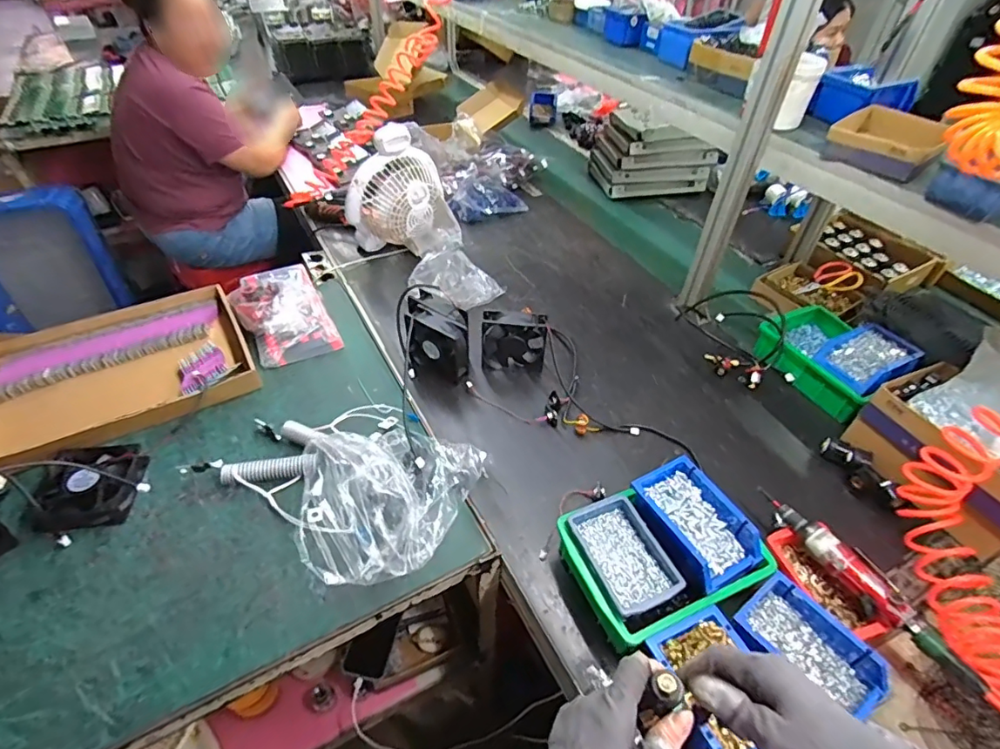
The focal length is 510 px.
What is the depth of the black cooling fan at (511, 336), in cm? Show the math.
Edge pixels: (482, 340), (546, 340)
Real span across the line of sight ≈ 12.3 cm
Apparent span = 546 - 482 = 64 px
Depth = focal length × real span / apparent span = 510 × 12.3 / 64 = 98.0 cm
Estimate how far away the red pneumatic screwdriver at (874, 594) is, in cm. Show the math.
Edge pixels: (760, 488), (989, 693)
Real span across the line of sight ≈ 40.0 cm
Apparent span = √((989 - 760)² + (693 - 488)²) = 307 px
Depth = focal length × real span / apparent span = 510 × 40.0 / 307 = 66.4 cm
